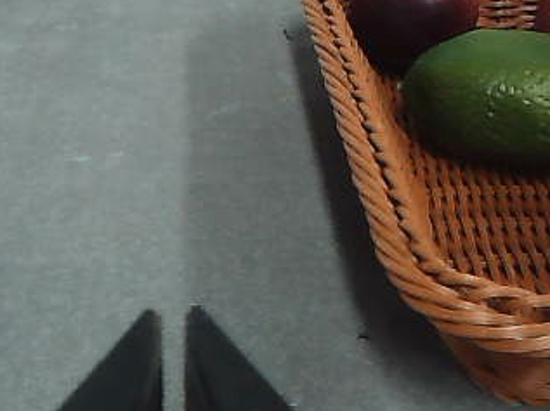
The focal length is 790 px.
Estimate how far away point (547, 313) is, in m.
0.195
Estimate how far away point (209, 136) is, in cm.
38.5
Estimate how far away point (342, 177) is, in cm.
34.7
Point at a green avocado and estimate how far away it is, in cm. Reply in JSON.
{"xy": [502, 97], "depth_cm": 29.5}
